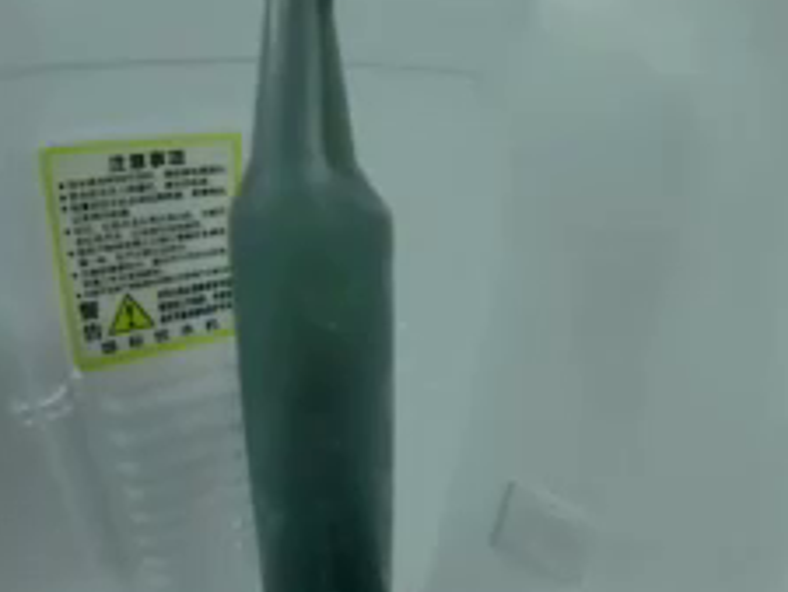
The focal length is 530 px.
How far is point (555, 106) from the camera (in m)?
0.330
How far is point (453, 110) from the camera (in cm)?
19.4
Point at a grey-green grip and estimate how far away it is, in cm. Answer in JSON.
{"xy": [320, 345], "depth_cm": 7.1}
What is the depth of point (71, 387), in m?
0.160
